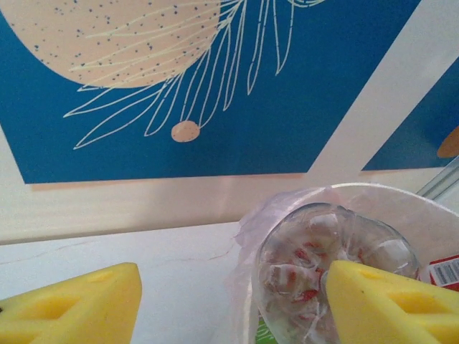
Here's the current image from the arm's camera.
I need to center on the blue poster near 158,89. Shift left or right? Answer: left
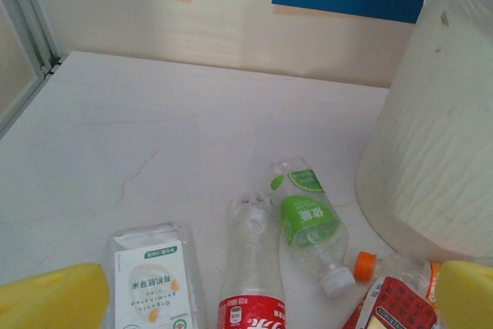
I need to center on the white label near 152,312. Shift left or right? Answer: left
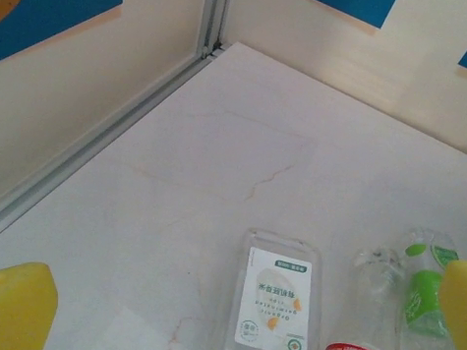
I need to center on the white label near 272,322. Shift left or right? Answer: right
